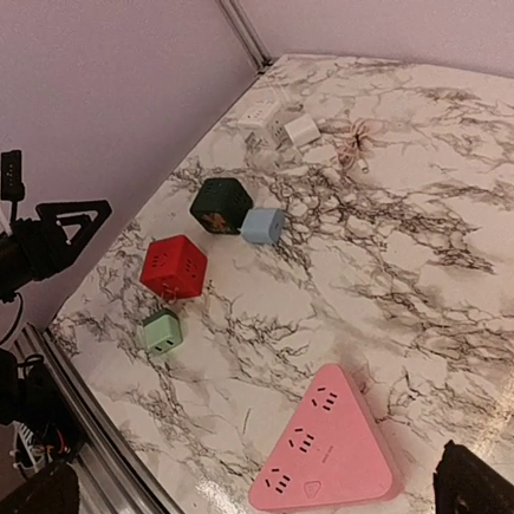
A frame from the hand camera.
Turned a quarter turn counterclockwise, would the pink power strip sit above the cube at (221, 206) in the picture?
Yes.
If the cube at (221, 206) and the pink power strip were slid sideways until both sat on one line of sight from the camera, which would block the view of the other, the cube at (221, 206) or the pink power strip?
The pink power strip.
To guard the pink power strip against a sideways collision with the cube at (221, 206), on which side of the pink power strip should a bumper go, right or left?
Left.
Should the photographer's focus distance for the cube at (221, 206) be set nearer or farther compared with that for the pink power strip?
Farther.
